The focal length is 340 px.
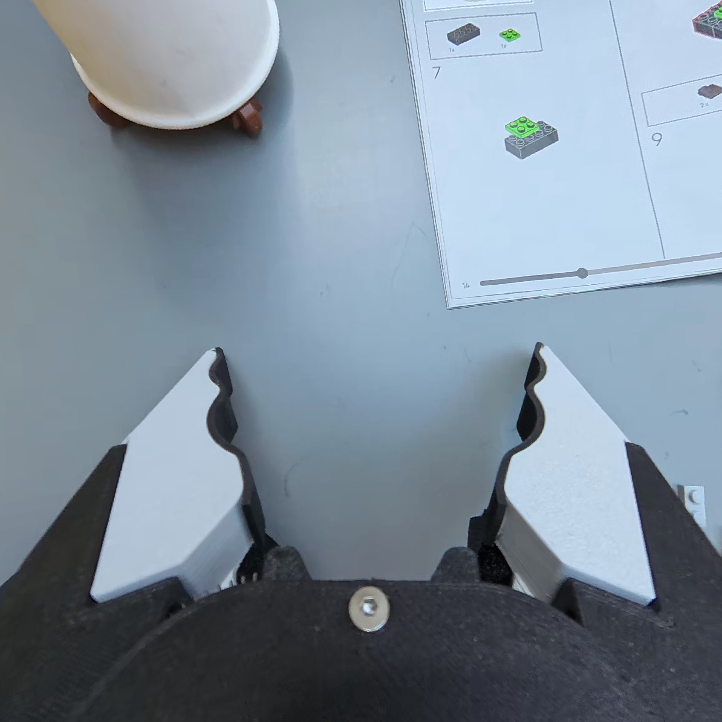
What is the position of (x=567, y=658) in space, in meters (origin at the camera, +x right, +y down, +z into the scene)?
(0.027, 0.039, 0.042)

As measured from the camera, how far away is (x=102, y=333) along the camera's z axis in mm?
156

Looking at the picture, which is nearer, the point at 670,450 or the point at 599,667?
the point at 599,667

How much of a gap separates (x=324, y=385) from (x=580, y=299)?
0.391 ft

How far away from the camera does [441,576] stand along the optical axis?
0.06m

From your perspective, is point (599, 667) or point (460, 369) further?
point (460, 369)

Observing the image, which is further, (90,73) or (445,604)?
(90,73)

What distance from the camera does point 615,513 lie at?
0.208ft

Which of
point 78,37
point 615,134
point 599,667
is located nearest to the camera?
point 599,667

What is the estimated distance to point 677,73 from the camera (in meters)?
0.15

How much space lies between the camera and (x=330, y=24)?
172mm

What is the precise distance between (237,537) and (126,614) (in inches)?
0.77

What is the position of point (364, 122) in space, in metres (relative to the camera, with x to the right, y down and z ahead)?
(0.002, -0.111, 0.164)

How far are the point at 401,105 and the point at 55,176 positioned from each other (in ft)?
0.53

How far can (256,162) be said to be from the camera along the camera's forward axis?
0.16 m

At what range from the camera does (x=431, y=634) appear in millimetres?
46

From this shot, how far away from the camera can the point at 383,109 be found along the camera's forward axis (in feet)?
0.54

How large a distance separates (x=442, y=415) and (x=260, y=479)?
8.1 cm

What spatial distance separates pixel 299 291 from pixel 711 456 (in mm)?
190

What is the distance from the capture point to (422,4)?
171 millimetres

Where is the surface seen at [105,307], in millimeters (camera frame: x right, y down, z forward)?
(-111, -23, 158)

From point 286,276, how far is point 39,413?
0.388ft

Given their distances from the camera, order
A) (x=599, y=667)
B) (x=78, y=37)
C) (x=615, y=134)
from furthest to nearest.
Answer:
(x=615, y=134) > (x=78, y=37) > (x=599, y=667)
